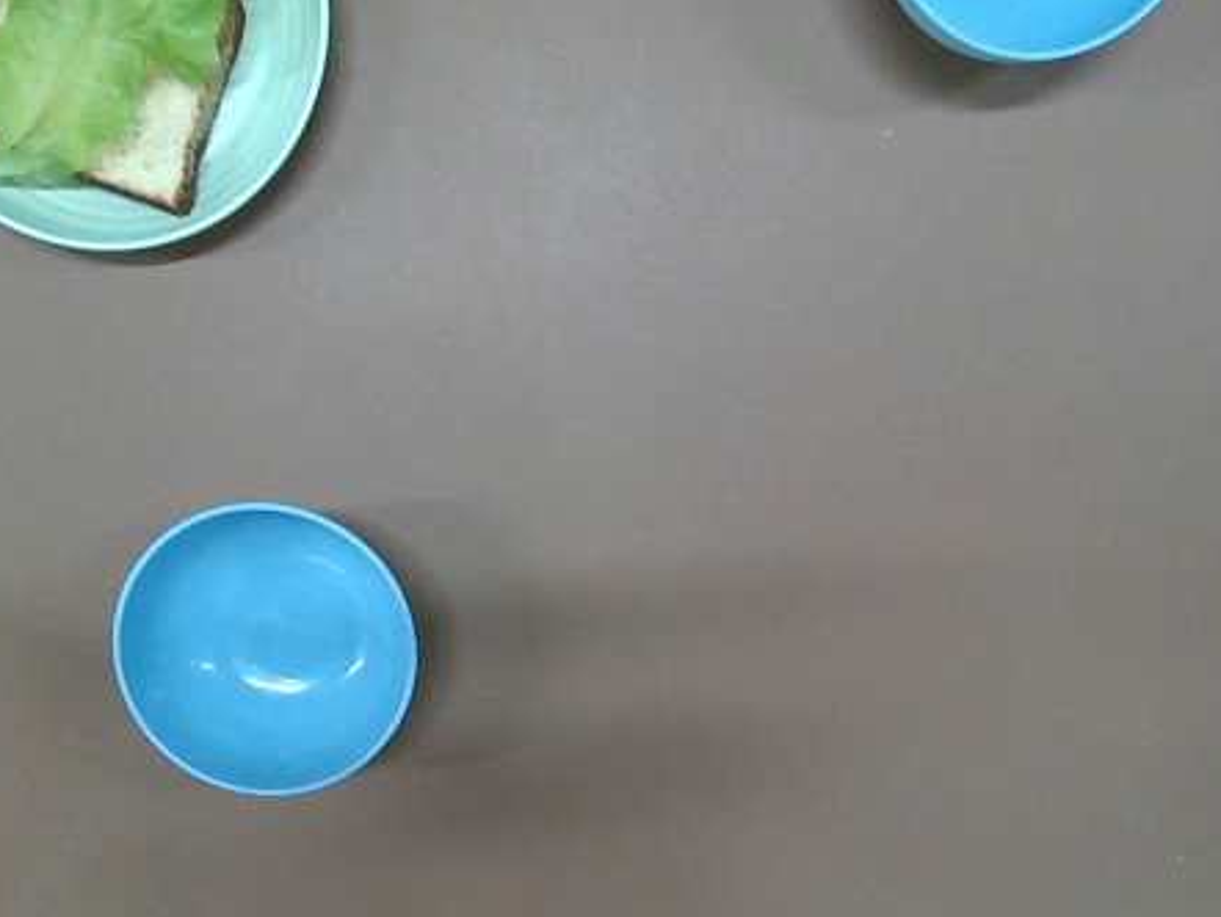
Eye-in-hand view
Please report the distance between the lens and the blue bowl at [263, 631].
Roughly 20.0 inches from the viewpoint.
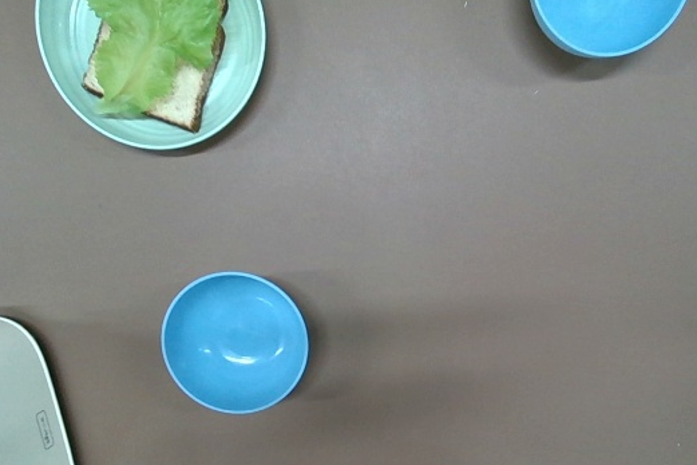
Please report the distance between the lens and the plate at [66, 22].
Roughly 18.0 inches from the viewpoint.
